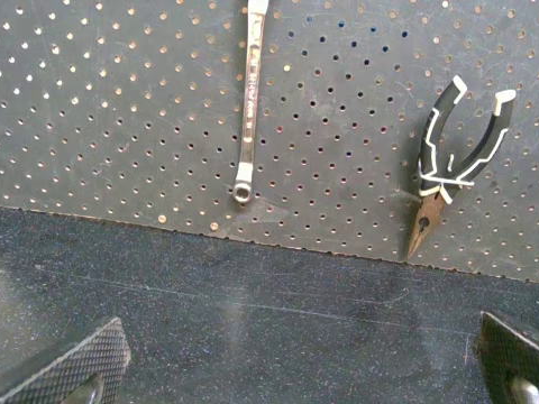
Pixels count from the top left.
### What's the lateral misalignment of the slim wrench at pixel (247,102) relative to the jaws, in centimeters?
left: 5.4 centimeters

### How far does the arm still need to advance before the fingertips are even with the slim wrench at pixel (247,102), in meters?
around 0.240 meters

